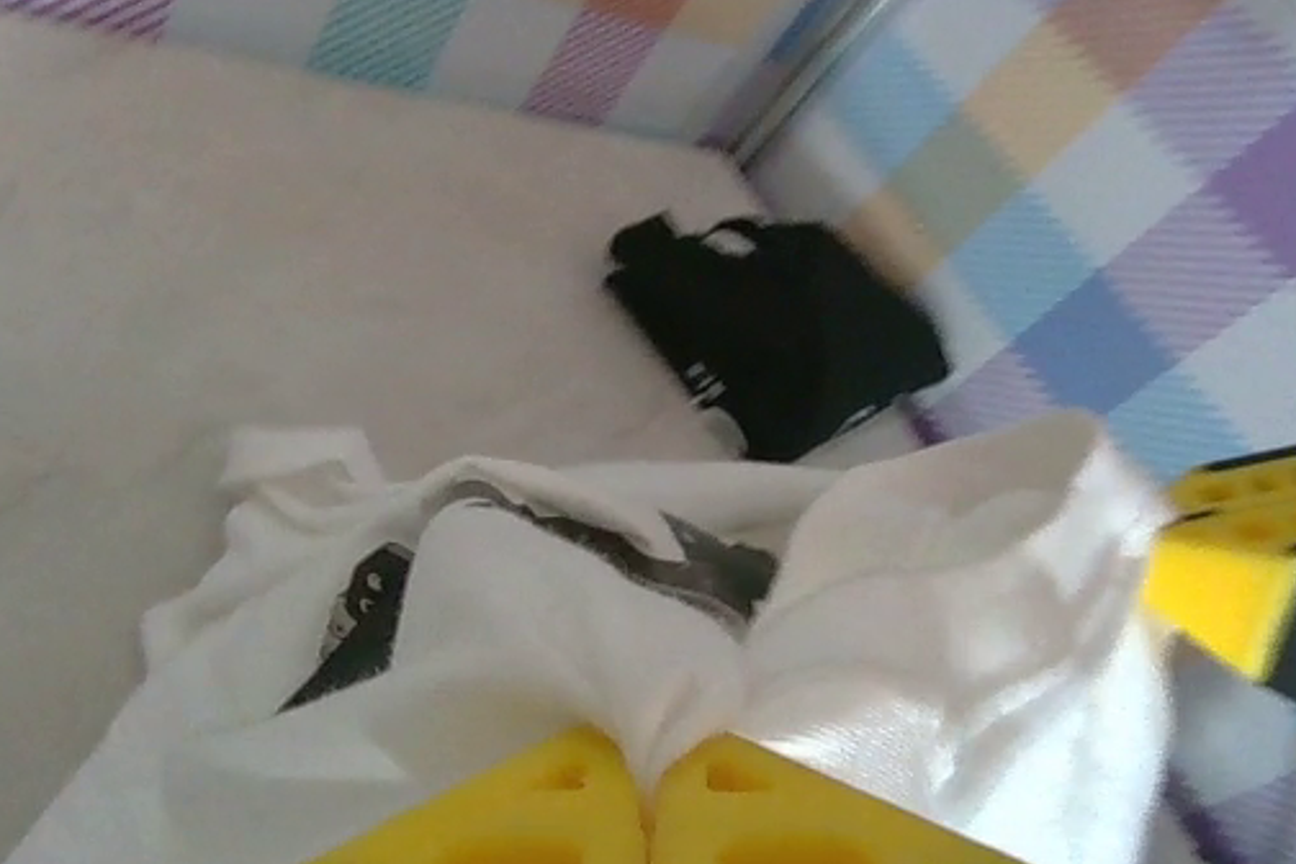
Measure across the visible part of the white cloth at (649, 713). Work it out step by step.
Physical size ≈ 29.6 cm
Edge pixels: (110, 725), (1167, 702)
Size in the image = √((1167 - 110)² + (725 - 702)²) = 1057 px
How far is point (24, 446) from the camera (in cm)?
36.0
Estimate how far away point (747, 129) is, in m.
0.901
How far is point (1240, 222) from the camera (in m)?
0.673
